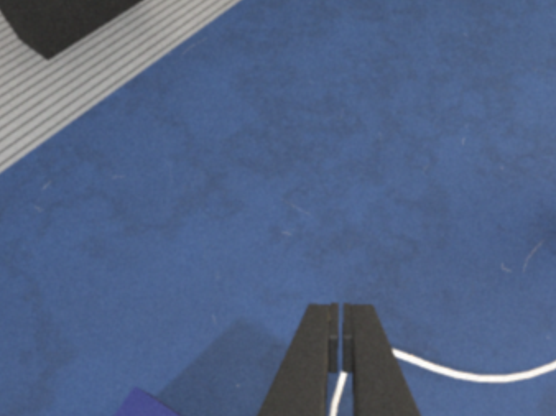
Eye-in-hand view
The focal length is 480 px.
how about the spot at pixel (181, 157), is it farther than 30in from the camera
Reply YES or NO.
NO
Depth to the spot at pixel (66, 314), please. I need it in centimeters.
Estimated at 33.4cm.
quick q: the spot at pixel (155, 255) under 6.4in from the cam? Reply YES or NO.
NO
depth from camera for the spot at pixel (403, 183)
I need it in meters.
Roughly 0.356m.
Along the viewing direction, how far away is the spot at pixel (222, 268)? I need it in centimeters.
About 33.8cm.
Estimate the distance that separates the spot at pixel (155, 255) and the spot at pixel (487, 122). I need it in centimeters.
Around 27.4cm, point to point.
